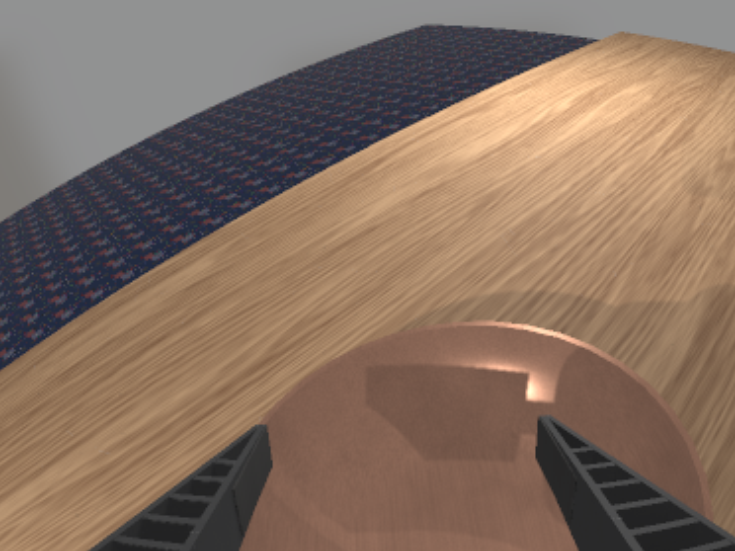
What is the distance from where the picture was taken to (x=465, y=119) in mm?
564

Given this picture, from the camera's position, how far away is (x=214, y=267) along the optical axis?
16.38 inches

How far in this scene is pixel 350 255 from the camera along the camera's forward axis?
1.276 feet

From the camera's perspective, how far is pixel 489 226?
384 millimetres

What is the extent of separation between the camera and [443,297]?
33.0 cm

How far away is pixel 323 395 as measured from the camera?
233 mm

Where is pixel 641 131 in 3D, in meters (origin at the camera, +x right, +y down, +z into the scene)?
(0.281, -0.151, 0.472)

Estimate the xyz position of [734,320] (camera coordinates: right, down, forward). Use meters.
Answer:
(0.219, 0.026, 0.257)

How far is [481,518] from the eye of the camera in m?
0.203

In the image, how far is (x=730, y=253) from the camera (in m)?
0.303

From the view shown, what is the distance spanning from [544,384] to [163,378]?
0.777 ft

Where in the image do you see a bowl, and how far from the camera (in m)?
(441, 528), 0.204 m

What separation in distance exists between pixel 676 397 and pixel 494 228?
19.1 cm

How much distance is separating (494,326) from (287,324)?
155 mm
